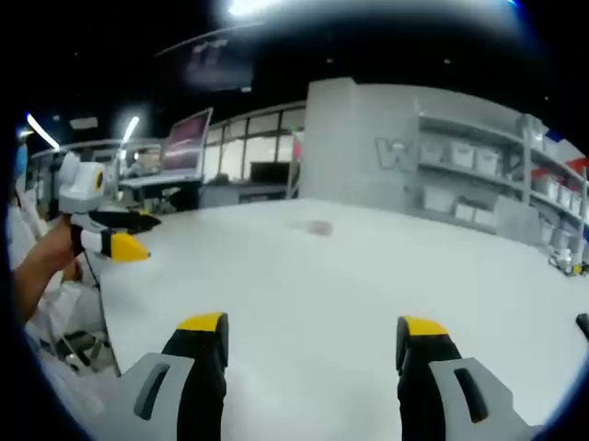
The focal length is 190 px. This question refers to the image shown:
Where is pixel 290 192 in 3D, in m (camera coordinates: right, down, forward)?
(-0.255, -0.540, 2.919)

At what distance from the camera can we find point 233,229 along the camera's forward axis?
473 mm

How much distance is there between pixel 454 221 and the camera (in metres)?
1.874

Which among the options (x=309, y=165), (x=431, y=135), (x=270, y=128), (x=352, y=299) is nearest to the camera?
(x=352, y=299)

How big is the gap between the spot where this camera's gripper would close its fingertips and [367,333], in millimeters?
79

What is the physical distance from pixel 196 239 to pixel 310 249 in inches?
9.70

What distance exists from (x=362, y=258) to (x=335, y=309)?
0.566 feet

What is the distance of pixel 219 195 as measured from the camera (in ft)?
7.492

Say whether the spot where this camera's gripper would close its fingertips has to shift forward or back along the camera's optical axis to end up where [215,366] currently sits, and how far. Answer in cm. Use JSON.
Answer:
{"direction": "back", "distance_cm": 6.2}

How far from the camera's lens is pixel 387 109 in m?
2.333

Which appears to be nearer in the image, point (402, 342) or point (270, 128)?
point (402, 342)

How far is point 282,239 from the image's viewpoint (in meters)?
0.435

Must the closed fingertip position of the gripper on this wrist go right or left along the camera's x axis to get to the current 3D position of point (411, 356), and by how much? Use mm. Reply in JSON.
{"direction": "right", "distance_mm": 36}

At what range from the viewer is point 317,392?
101 mm

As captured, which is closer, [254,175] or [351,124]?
[351,124]

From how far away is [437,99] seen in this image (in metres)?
1.913

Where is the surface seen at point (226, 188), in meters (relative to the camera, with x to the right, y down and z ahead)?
(-1.001, -0.491, 2.258)

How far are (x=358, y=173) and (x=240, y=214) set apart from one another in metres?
2.396

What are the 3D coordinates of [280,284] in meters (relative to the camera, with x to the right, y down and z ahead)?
(-0.036, 0.074, 0.249)

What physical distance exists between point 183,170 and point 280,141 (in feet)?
11.464

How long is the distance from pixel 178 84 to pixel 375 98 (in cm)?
280.9

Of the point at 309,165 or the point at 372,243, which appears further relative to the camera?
the point at 309,165

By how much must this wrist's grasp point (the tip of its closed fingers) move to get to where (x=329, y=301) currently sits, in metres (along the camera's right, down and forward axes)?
(0.016, 0.032, 0.093)

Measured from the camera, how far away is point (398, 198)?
8.123ft

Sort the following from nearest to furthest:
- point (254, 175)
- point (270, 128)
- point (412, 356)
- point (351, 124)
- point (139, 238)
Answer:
point (412, 356)
point (139, 238)
point (351, 124)
point (254, 175)
point (270, 128)

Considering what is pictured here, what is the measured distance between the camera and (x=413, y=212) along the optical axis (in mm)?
2353

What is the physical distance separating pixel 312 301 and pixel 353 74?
3.343 meters
